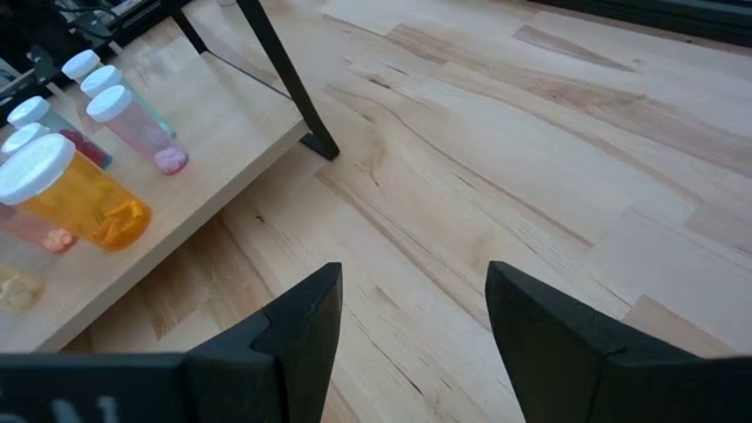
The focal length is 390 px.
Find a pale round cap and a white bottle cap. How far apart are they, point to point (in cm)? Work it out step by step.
Pale round cap: pixel (32, 109), depth ≈ 26.9 cm
White bottle cap: pixel (106, 76), depth ≈ 25.8 cm
Difference in the image plane ≈ 6.3 cm
Depth difference = 26.9 − 25.8 = 1.1 cm
Distance = √(difference in the image plane² + depth difference²) = √(6.3² + 1.1²) = 6.4 cm
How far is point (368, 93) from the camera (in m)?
0.332
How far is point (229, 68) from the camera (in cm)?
34.7
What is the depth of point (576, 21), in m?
0.303
